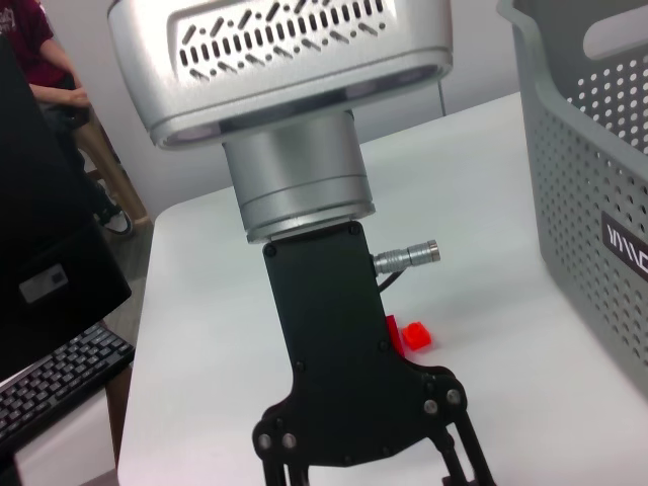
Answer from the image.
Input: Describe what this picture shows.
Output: A silver and black robot gripper reaches over a white table with small red objects on it, beside a grey perforated basket, with a keyboard and a seated person off to the left.
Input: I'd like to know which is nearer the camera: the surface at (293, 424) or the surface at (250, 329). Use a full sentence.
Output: Comparing how far the surface at (293, 424) and the surface at (250, 329) are from the camera, the nearer is the surface at (293, 424).
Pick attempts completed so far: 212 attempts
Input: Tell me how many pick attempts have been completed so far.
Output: So far, 212 pick attempts have been completed.
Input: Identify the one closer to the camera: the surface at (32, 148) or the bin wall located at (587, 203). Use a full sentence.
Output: Between the bin wall located at (587, 203) and the surface at (32, 148), the nearer to the camera turns out to be the bin wall located at (587, 203).
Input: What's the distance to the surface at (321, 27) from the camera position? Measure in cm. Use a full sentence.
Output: The surface at (321, 27) has a depth from the camera of 18.8 cm.
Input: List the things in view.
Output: In view are a robot gripper, a white table, red objects, a grey basket, a black keyboard, a large black object and part of a seated person.
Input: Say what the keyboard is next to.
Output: The keyboard is next to the white table, below a large black object.
